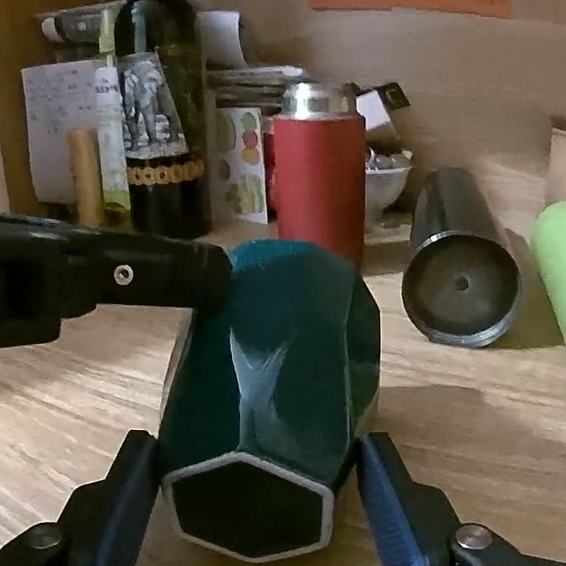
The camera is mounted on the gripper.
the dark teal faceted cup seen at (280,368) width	5 centimeters
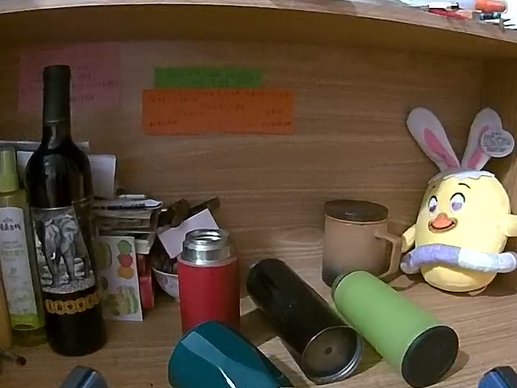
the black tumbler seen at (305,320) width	6 centimeters
